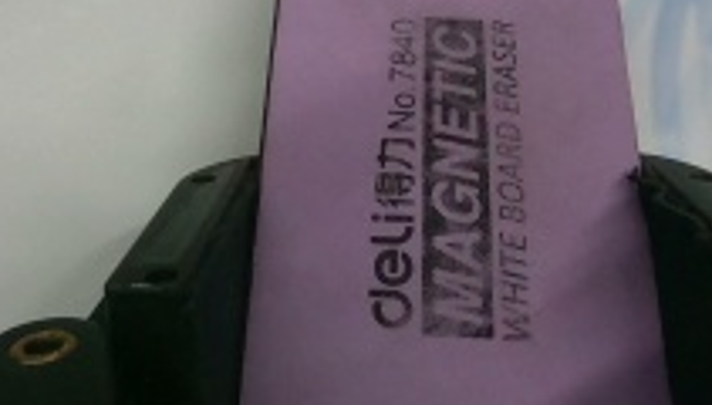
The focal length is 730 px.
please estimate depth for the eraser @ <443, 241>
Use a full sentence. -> The estimated depth of the eraser @ <443, 241> from the camera is 8.3 centimetres.
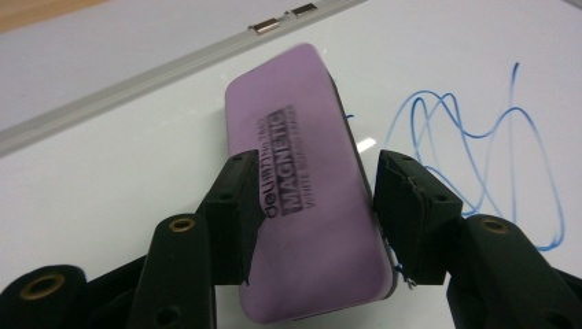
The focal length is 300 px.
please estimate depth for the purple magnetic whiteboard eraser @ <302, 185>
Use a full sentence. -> The estimated depth of the purple magnetic whiteboard eraser @ <302, 185> from the camera is 10.8 centimetres.
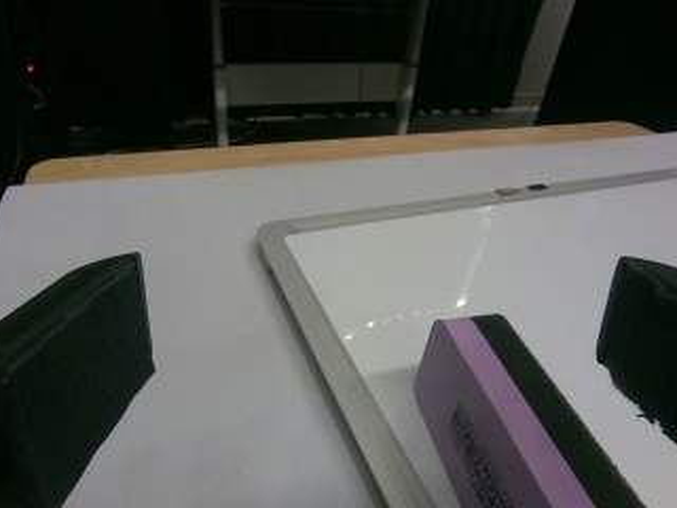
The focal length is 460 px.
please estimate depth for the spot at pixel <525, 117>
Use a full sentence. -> The estimated depth of the spot at pixel <525, 117> from the camera is 273.4 centimetres.
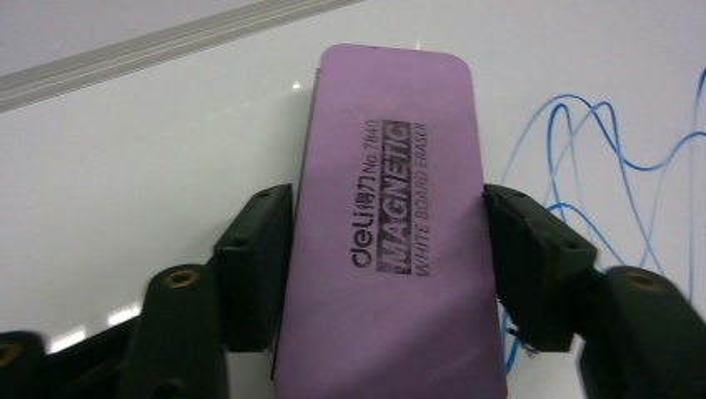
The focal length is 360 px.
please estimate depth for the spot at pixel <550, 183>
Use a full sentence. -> The estimated depth of the spot at pixel <550, 183> from the camera is 13.5 centimetres.
